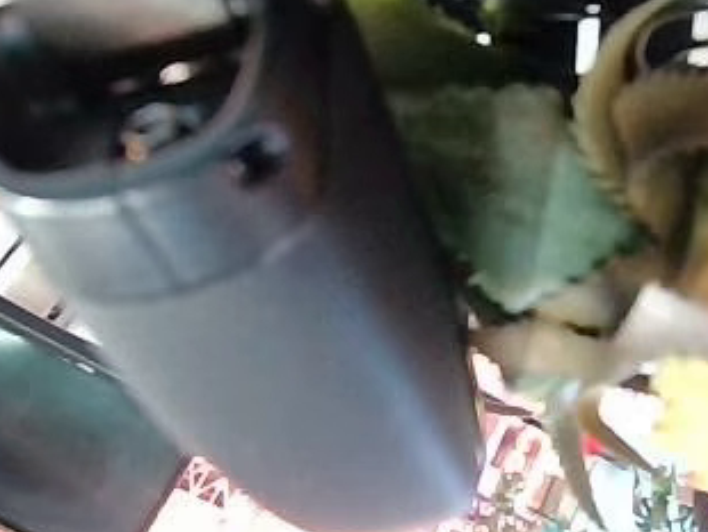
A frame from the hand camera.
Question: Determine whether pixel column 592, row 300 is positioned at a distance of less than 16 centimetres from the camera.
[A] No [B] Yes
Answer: [B] Yes

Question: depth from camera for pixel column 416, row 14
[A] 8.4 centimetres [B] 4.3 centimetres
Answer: [A] 8.4 centimetres

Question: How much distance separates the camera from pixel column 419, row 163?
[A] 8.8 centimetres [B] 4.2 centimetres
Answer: [A] 8.8 centimetres

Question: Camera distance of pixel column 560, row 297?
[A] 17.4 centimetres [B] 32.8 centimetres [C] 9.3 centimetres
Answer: [C] 9.3 centimetres

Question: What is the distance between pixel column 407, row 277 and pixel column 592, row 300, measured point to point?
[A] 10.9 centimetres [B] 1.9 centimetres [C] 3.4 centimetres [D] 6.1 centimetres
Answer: [C] 3.4 centimetres

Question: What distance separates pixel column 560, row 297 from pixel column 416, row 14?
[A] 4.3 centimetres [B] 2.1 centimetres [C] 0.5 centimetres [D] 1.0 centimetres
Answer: [A] 4.3 centimetres

